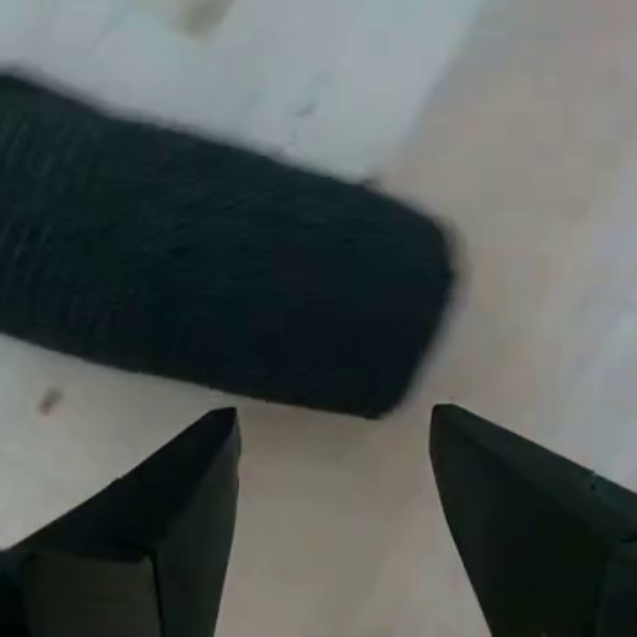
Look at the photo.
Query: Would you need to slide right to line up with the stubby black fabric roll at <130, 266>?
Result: Nope
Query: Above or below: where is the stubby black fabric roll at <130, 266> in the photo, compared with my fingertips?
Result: Above
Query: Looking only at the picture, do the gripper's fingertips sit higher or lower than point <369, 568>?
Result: Higher
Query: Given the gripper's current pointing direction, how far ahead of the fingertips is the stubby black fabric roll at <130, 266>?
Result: Approx. 8 millimetres
